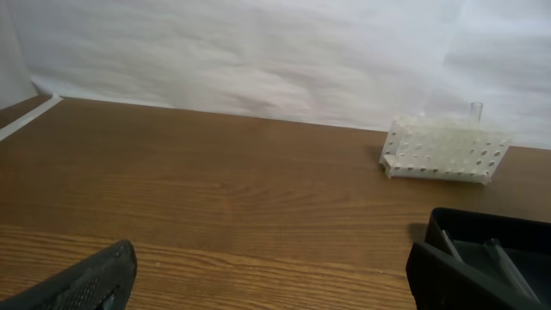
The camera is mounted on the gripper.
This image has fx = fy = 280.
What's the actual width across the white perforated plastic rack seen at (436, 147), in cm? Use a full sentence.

In reality, the white perforated plastic rack seen at (436, 147) is 10 cm wide.

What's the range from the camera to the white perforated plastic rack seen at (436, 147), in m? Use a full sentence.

The range from the camera to the white perforated plastic rack seen at (436, 147) is 0.44 m.

